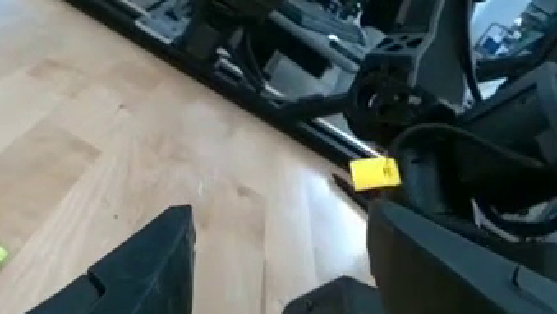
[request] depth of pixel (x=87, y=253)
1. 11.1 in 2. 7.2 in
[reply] 1. 11.1 in
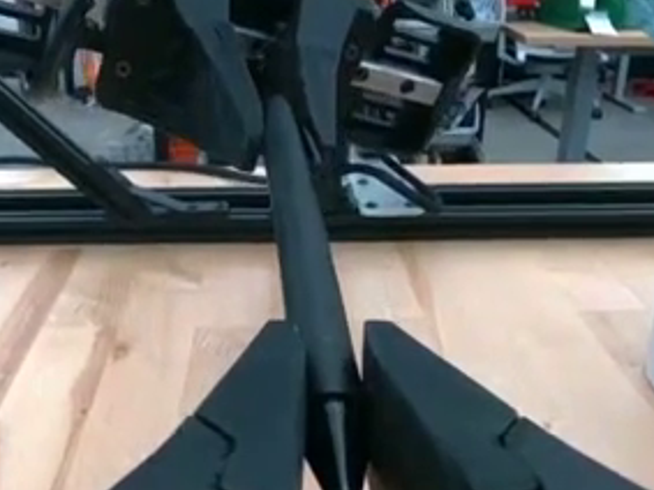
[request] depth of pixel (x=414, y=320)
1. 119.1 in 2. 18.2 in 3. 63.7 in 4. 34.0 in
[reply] 2. 18.2 in
